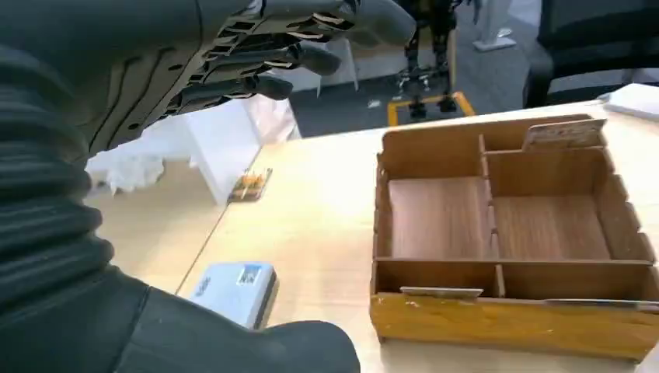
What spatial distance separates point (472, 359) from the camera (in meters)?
0.302

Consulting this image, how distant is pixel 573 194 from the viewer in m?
0.391

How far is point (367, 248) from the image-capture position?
0.423 meters

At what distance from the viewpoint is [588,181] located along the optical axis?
0.378 metres

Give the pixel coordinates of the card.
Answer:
(251, 186)

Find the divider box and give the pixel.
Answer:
[506, 327]
